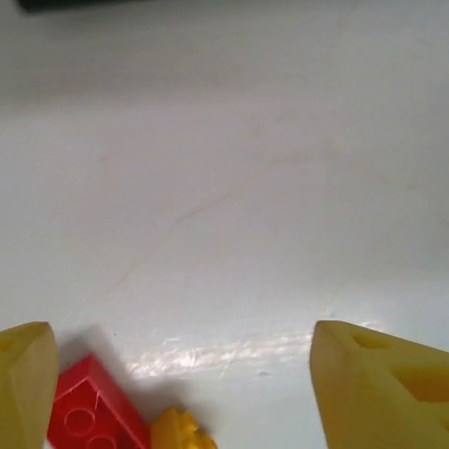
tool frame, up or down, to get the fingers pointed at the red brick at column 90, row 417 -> down
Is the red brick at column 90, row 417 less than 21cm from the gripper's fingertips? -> yes
